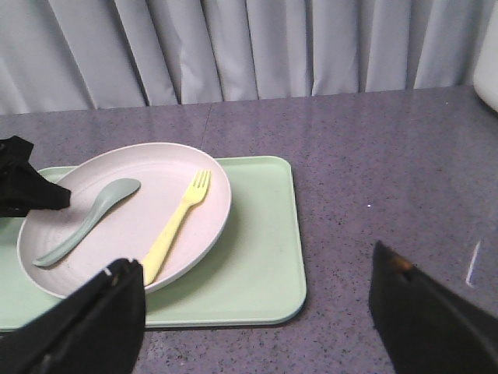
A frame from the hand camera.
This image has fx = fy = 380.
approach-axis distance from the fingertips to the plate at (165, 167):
39.3 cm.
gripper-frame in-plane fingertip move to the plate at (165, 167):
Left by 11.6 cm; down by 9.9 cm.
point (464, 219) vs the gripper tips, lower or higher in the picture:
Higher.
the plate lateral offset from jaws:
Left by 11.6 cm.
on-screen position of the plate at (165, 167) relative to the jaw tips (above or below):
Above.
